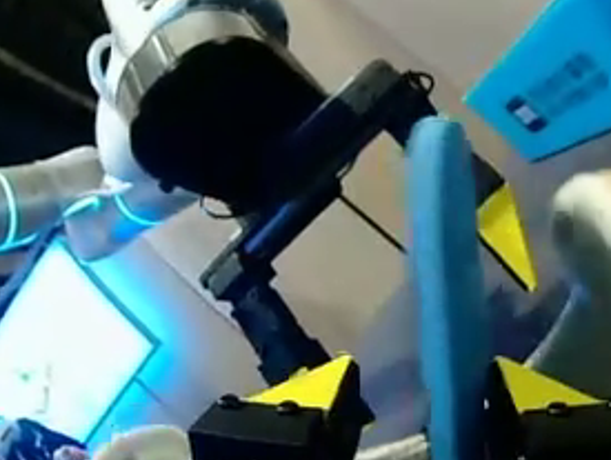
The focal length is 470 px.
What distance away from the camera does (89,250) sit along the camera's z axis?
656 millimetres

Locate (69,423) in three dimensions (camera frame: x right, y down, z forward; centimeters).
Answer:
(-111.1, 86.2, 179.9)

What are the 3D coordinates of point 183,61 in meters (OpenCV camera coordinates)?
(-0.043, -0.054, 0.146)

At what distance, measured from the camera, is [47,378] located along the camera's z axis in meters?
1.82

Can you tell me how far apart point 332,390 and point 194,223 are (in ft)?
6.03

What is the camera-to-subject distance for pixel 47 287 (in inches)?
73.19

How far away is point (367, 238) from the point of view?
1.62m

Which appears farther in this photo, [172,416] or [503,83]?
[172,416]

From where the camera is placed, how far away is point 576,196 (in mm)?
93

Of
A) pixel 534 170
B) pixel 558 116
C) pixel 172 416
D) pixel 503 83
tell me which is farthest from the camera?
pixel 172 416

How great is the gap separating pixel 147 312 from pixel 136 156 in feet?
6.34

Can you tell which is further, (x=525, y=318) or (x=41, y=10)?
(x=41, y=10)

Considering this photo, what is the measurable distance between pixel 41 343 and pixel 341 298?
1.38 m

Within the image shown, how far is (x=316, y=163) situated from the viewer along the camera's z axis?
7.67 inches

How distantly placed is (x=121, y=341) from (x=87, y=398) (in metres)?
0.33

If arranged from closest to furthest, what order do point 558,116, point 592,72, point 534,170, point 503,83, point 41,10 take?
point 592,72 → point 558,116 → point 503,83 → point 534,170 → point 41,10

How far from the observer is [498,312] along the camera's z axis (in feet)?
1.27

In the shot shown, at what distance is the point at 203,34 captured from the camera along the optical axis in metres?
0.15

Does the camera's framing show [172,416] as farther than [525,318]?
Yes

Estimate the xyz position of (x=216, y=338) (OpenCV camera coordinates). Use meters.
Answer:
(-0.399, 0.468, 1.977)

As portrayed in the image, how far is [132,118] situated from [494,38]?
1903mm

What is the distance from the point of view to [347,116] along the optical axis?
0.603 feet

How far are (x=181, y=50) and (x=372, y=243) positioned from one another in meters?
1.50
